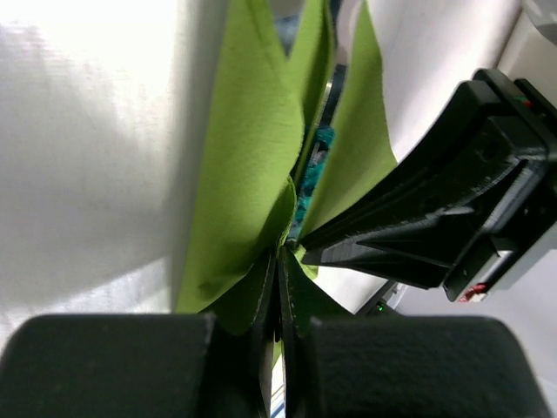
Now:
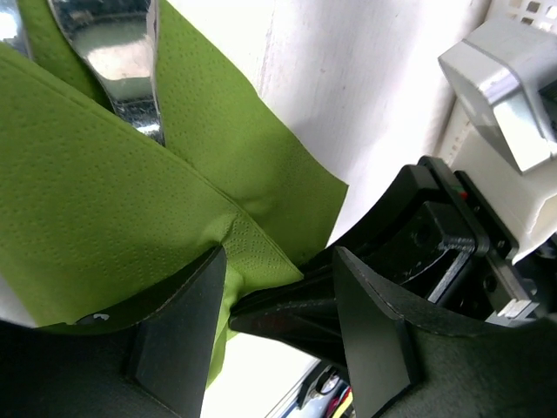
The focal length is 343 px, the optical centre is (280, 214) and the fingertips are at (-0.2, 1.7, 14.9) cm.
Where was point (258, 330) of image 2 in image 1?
[327, 261]
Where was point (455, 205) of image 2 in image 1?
[521, 116]
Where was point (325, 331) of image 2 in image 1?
[393, 253]
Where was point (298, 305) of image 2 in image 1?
[365, 233]
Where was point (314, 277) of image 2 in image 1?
[378, 205]
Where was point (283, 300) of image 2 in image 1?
[350, 231]
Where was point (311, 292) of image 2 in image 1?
[377, 219]
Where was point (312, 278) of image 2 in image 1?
[376, 206]
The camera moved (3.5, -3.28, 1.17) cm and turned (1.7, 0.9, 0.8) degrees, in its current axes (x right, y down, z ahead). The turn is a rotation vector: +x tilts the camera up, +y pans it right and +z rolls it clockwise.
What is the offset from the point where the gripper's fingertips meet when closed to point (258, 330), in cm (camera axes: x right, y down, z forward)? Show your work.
Match in image 1: (327, 261)
Lens distortion: small
Corrected for the turn = (327, 261) rotated by (-1.7, -0.9, -0.8) degrees = (322, 271)
Parallax in x = 322 - 258 = 64 px
Pixels from centre = 322 - 280 = 42 px
Depth = (focal length * move right - pixels from centre * move ahead) / parallax = (343 * 3.5 - 42 * 1.17) / 64 = (1200.5 - 49.14) / 64 = 1151.36 / 64 = 18.0 cm
Right of the camera = (x - centre x) * depth / focal length = (258 - 280) * 18.0 / 343 = -1.2 cm
Down from the camera = (y - centre y) * depth / focal length = (330 - 214) * 18.0 / 343 = 6.1 cm
Offset = (right, down, depth) - fingertips = (-1.2, 6.1, 18.0) - (-0.2, 1.7, 14.9) = (-1.0, 4.4, 3.1) cm
Between the fingers? no
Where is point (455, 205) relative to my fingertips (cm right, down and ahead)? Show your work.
Match in image 1: (521, 116)
Lens distortion: small
Corrected for the turn = (521, 116) rotated by (-1.7, -0.9, -0.8) degrees = (510, 125)
Parallax in y = 125 - 205 = -80 px
Pixels from centre = 125 - 214 = -89 px
Depth = (focal length * move down - pixels from centre * move ahead) / parallax = (343 * (-3.28) - (-89) * 1.17) / (-80) = (-1125.04 - (-104.13)) / (-80) = -1020.91 / (-80) = 12.8 cm
Right of the camera = (x - centre x) * depth / focal length = (455 - 280) * 12.8 / 343 = 6.5 cm
Down from the camera = (y - centre y) * depth / focal length = (205 - 214) * 12.8 / 343 = -0.3 cm
Offset = (right, down, depth) - fingertips = (6.5, -0.3, 12.8) - (-0.2, 1.7, 14.9) = (6.7, -2.0, -2.1) cm
Between the fingers? no
